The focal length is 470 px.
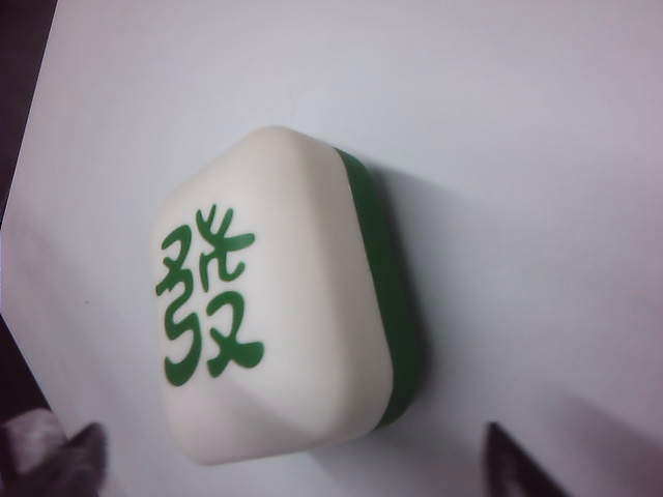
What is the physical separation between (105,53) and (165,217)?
26.7 cm

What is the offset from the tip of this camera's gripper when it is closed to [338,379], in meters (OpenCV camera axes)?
(0.009, -0.001, 0.032)

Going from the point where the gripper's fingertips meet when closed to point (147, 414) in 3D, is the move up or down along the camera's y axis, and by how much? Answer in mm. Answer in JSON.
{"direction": "down", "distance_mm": 60}

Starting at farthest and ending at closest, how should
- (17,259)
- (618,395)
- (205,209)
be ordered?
(17,259) > (205,209) > (618,395)

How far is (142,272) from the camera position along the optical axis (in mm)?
296

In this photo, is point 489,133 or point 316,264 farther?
point 489,133

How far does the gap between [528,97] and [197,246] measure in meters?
0.120

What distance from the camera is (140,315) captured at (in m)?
0.291

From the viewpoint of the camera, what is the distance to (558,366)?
0.461 ft

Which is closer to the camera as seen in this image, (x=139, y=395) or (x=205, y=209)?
(x=205, y=209)

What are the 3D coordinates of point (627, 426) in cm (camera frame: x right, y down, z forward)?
(7.9, 4.9, 12.8)

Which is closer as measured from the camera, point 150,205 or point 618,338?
point 618,338

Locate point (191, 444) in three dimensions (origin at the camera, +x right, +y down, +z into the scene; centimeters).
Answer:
(-4.6, 6.3, 15.0)

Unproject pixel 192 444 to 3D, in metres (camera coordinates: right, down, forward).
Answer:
(-0.046, 0.062, 0.150)

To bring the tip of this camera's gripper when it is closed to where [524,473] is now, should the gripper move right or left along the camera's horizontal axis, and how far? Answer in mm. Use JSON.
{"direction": "right", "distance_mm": 41}

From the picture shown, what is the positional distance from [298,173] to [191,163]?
0.509 feet

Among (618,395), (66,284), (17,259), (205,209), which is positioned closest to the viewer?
(618,395)

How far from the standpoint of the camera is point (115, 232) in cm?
32.5

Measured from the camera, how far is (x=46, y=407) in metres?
0.367

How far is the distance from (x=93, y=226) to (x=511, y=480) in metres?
0.341

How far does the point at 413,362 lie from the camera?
16.5 centimetres

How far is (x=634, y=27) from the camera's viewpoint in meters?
0.139

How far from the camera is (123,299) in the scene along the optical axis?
0.307 metres

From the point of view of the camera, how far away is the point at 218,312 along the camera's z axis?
0.474 ft

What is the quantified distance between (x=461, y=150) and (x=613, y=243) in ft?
0.193

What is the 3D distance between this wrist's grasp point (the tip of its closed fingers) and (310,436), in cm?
3.4

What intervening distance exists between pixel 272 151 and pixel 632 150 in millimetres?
105
